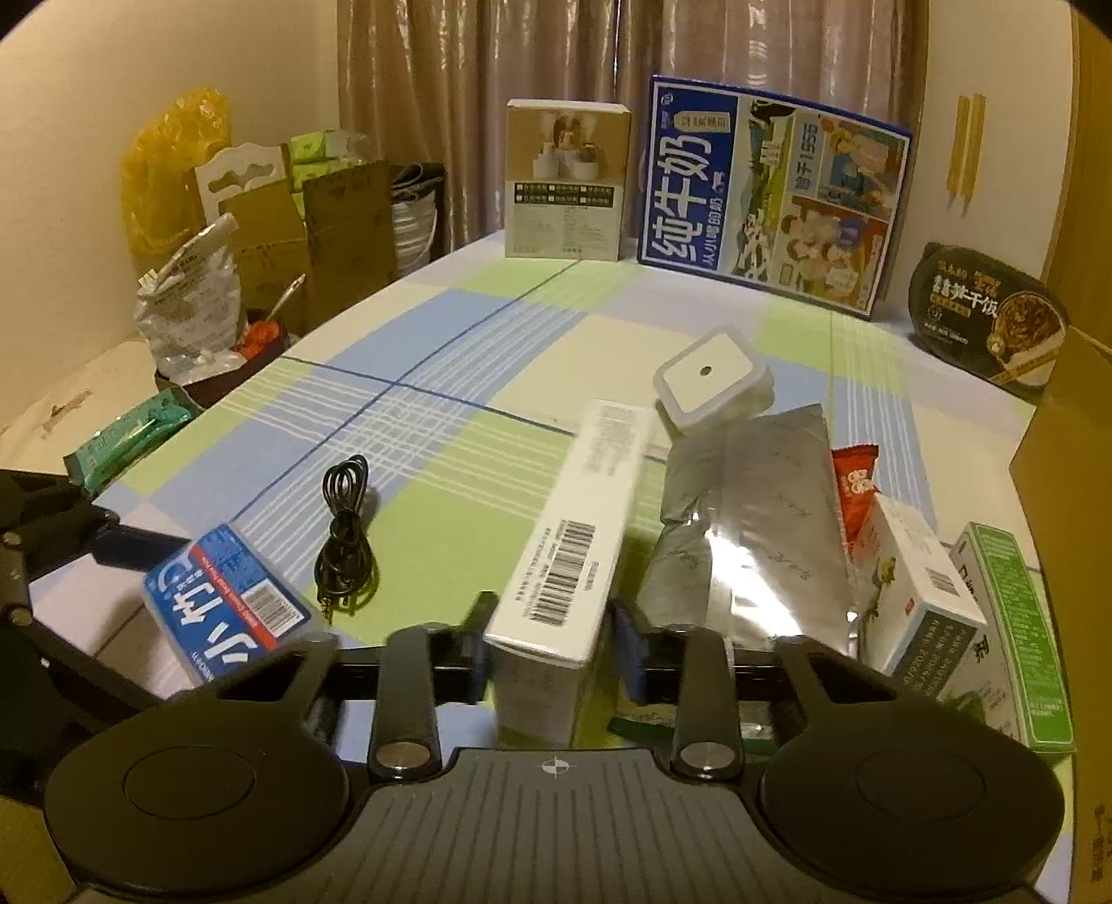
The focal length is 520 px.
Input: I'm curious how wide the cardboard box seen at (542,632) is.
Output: 2.3 centimetres
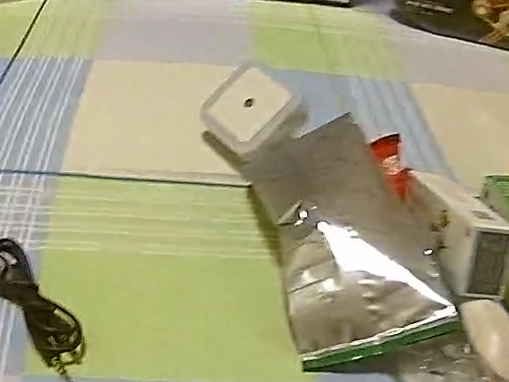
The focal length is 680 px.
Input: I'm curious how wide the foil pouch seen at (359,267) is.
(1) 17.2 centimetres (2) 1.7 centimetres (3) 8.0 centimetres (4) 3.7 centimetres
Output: 3
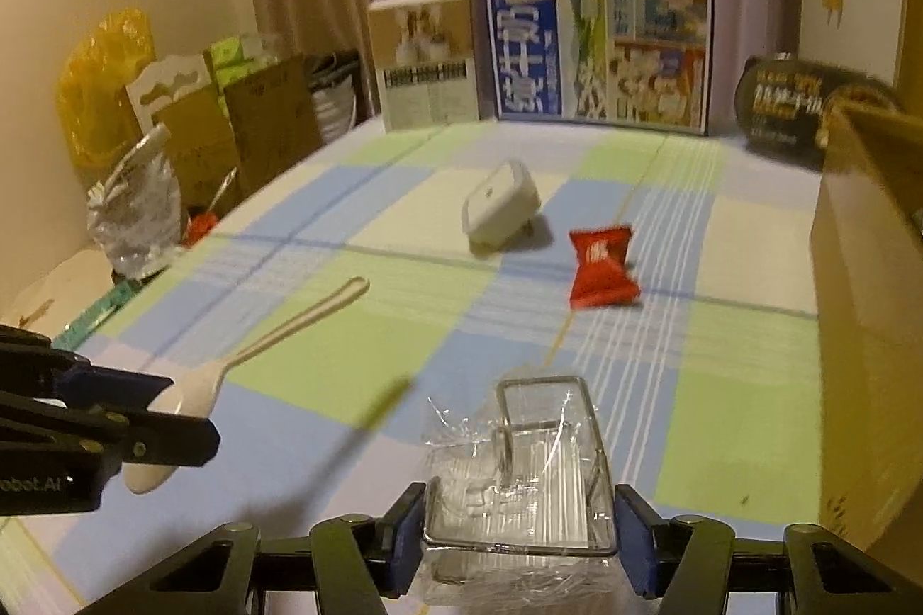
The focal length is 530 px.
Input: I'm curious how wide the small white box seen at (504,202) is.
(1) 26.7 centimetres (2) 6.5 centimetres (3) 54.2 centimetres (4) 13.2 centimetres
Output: 2
